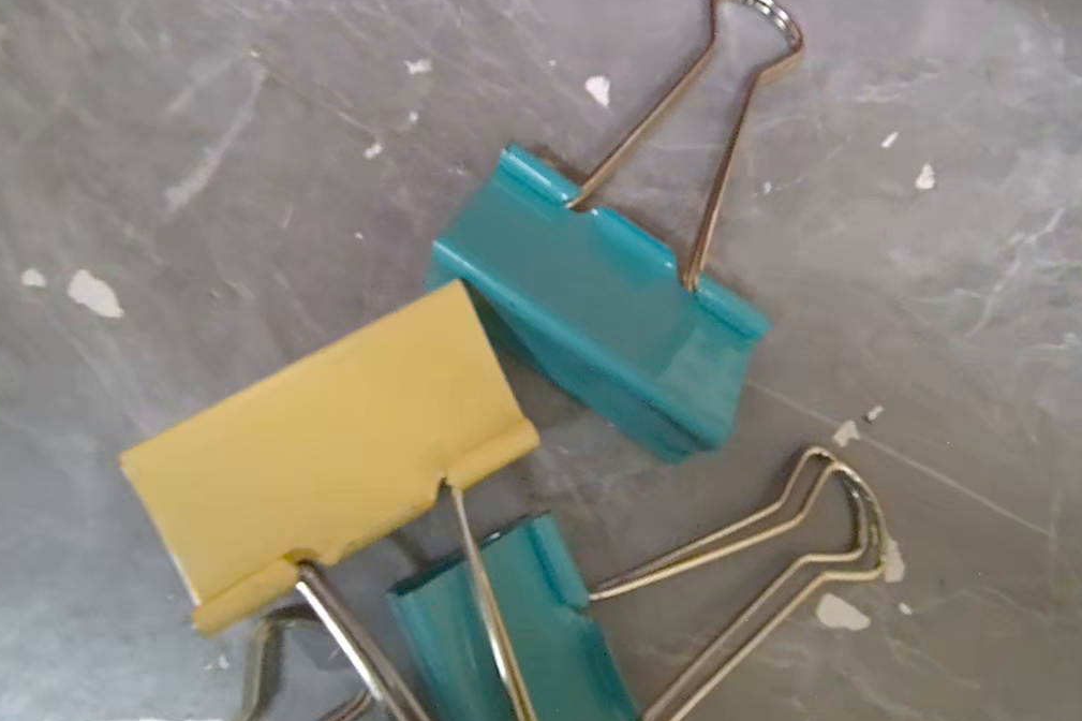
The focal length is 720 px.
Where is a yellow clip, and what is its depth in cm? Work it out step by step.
Pixel: (310, 464)
Opposite edges: (167, 544), (500, 368)
Size in pixels = sqrt((500 - 167)^2 + (544 - 368)^2) = 377 px
Physical size ≈ 5.0 cm
Distance = focal length * physical size / size in pixels = 720 * 5.0 / 377 = 9.5 cm
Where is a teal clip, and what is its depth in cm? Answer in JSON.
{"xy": [618, 317], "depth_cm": 11.2}
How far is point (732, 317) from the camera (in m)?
0.116
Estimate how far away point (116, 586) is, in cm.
11.0
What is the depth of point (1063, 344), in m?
0.139
